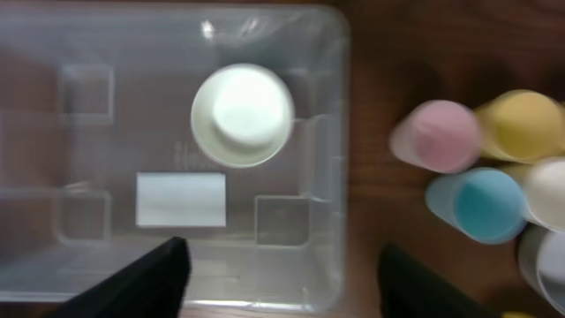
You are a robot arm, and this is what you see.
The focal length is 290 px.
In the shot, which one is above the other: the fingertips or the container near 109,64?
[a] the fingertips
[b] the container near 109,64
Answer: [b] the container near 109,64
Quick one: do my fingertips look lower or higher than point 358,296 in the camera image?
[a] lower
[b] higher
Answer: [b] higher
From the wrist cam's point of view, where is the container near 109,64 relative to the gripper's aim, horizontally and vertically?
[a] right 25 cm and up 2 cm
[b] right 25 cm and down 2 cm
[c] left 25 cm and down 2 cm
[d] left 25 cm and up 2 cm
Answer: [d] left 25 cm and up 2 cm
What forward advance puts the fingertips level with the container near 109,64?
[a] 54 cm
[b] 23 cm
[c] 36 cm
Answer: [c] 36 cm
